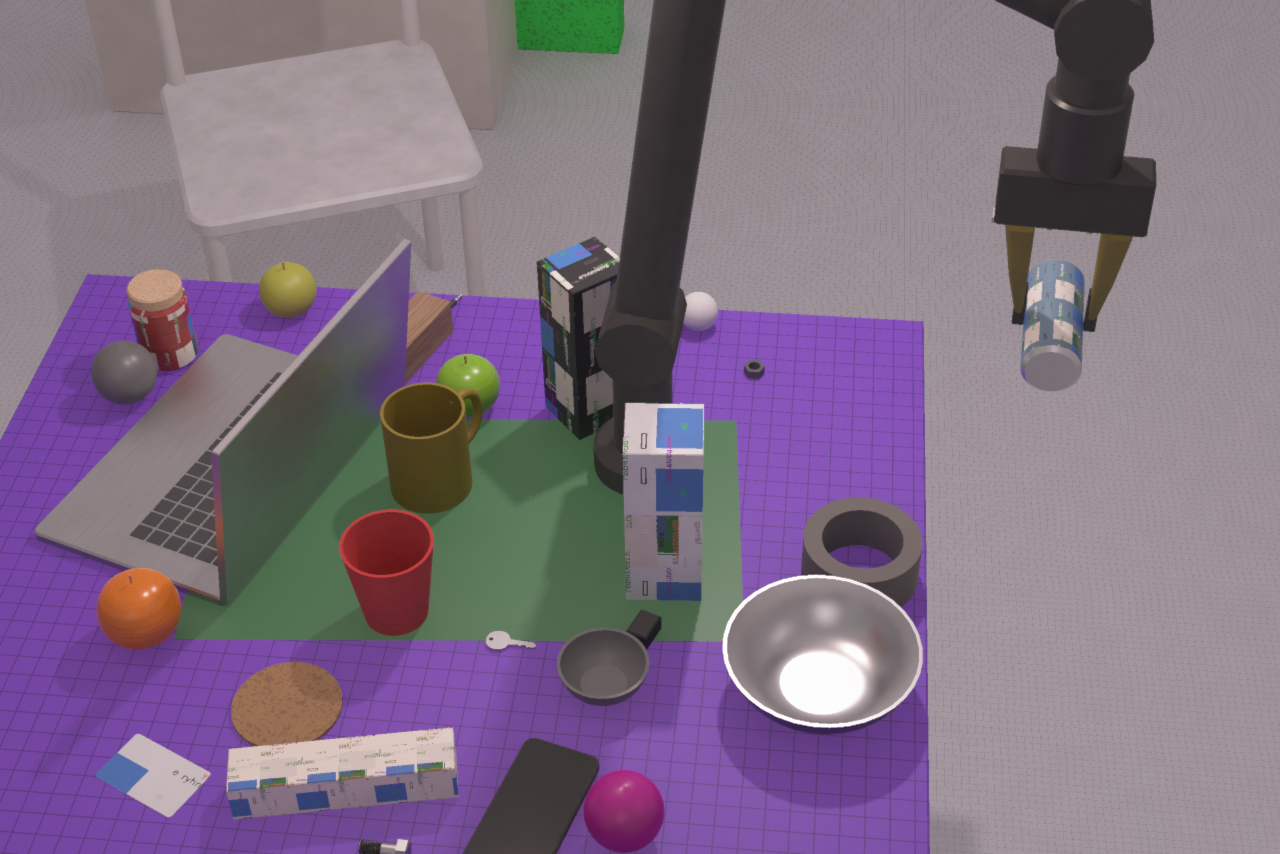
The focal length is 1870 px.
What distance is the block at [645, 627] from the camera at? Answer in metres. A rough figure will do.
The block at [645, 627] sits about 1.7 meters away.

What distance is the key at [505, 641] from the camera at? Answer in metres. A rough figure will do.
The key at [505, 641] sits about 1.7 meters away.

What distance is the nut at [756, 372] from the camera at? Answer in metres. A rough figure will do.
The nut at [756, 372] sits about 2.0 meters away.

What distance is the bowl at [603, 666] from the camera at? Answer in metres. A rough figure will do.
The bowl at [603, 666] sits about 1.7 meters away.

What distance is the surface at [421, 363] from the camera at? Answer in metres. A rough figure will do.
The surface at [421, 363] sits about 2.0 meters away.

What distance is the surface at [1094, 205] from the camera at? Answer in metres. A rough figure will do.
The surface at [1094, 205] sits about 1.6 meters away.

